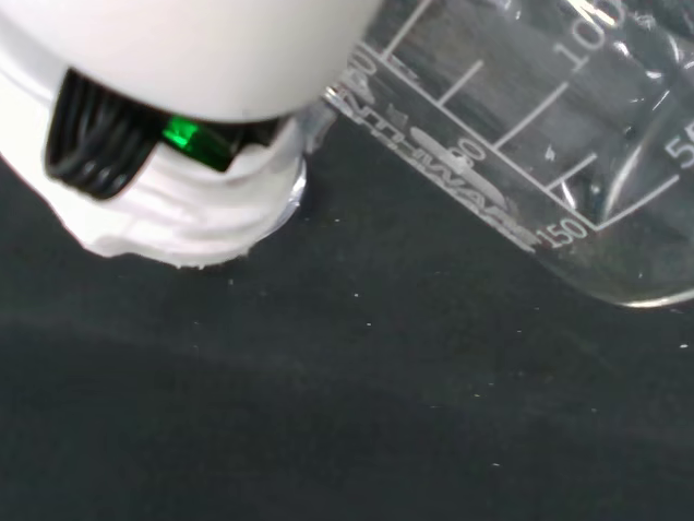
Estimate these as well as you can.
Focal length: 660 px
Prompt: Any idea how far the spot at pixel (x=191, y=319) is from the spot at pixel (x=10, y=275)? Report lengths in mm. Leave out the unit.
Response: 83

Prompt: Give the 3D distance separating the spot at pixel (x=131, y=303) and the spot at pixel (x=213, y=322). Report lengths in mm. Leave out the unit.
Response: 36

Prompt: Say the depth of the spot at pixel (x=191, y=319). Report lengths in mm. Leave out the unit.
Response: 260

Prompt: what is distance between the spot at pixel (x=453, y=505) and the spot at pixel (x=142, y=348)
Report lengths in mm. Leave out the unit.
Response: 128

